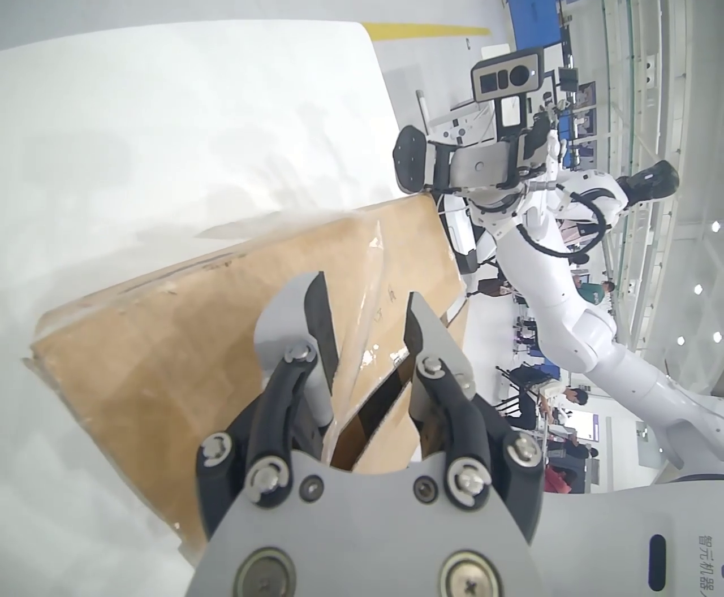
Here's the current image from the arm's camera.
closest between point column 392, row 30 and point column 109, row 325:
Point column 109, row 325
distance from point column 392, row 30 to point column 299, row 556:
262 centimeters
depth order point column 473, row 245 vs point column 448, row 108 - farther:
Point column 448, row 108
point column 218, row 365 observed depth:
11 centimeters
